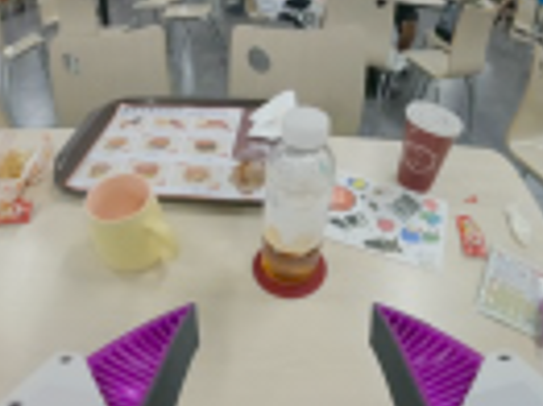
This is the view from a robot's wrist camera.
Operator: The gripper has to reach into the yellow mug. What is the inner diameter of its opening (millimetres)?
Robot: 77
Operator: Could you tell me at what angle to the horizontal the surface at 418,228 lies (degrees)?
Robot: 2
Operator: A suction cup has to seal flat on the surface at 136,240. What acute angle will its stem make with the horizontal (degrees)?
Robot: 6
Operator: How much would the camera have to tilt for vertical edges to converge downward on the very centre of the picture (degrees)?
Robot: 46
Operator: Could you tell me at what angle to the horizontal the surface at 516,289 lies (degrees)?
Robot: 1
